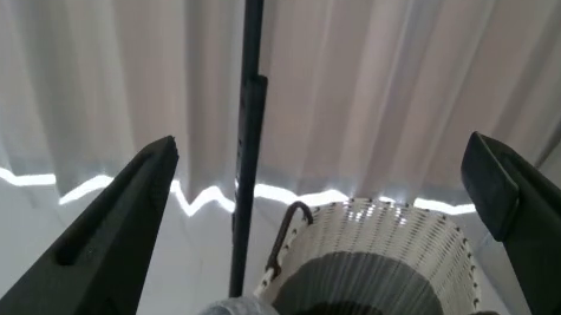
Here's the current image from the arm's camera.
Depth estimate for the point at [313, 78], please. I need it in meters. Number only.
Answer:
1.141
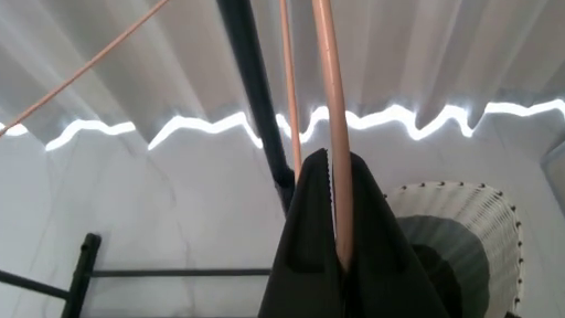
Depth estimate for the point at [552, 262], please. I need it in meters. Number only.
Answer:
0.991
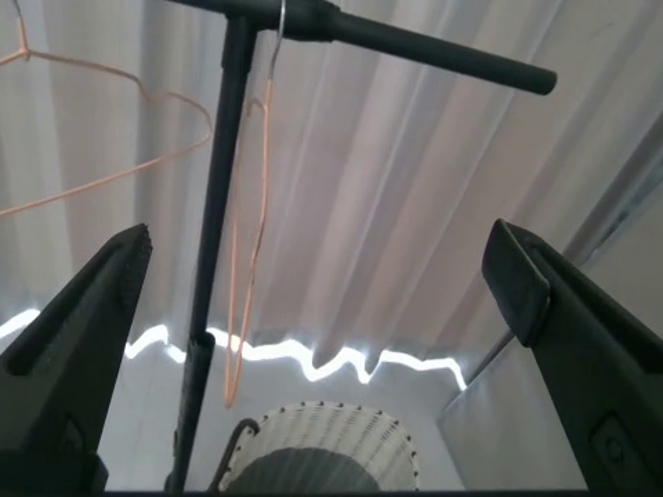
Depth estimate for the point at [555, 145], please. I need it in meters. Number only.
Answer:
1.140
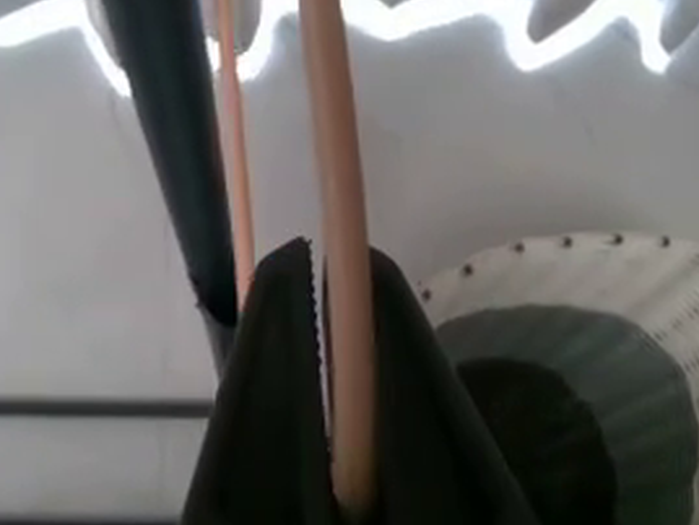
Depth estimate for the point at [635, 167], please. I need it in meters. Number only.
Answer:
1.201
